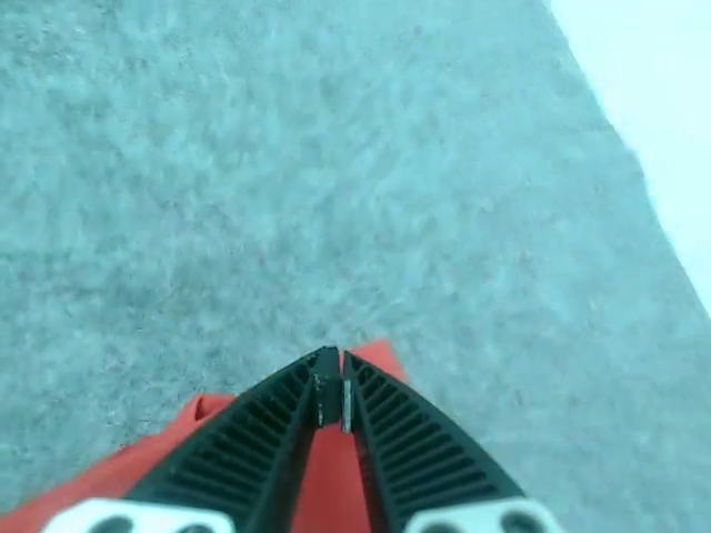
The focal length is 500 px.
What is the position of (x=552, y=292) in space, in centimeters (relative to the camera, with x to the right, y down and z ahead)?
(9.0, 1.2, 24.3)

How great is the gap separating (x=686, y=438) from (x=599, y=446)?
0.204ft

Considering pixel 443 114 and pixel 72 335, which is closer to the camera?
pixel 72 335

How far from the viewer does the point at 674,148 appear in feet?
0.978

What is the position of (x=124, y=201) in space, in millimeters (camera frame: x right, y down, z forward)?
(-82, -22, 170)

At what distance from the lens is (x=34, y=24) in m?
0.175

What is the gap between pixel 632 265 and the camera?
0.903ft

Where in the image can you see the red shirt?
(330,479)

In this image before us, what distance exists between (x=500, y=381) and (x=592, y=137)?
166 mm

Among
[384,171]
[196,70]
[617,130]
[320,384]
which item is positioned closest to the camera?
[320,384]

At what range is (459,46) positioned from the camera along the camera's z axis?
26.7 centimetres

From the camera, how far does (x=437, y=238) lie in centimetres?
22.3

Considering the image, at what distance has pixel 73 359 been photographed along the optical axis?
0.494 feet

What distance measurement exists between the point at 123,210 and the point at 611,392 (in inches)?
8.89

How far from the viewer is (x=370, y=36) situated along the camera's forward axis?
0.242 m

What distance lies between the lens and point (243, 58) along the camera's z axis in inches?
8.18

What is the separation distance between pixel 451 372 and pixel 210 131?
135mm

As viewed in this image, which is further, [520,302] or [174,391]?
[520,302]
